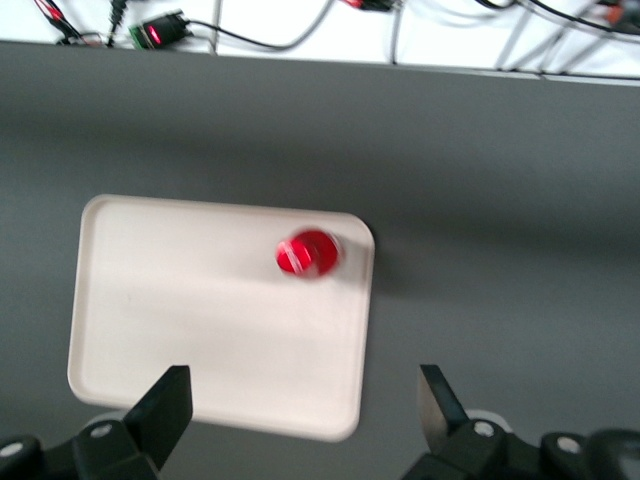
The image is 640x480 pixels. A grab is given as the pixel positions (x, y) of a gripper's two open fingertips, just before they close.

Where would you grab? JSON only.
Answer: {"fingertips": [[286, 225], [326, 278]]}

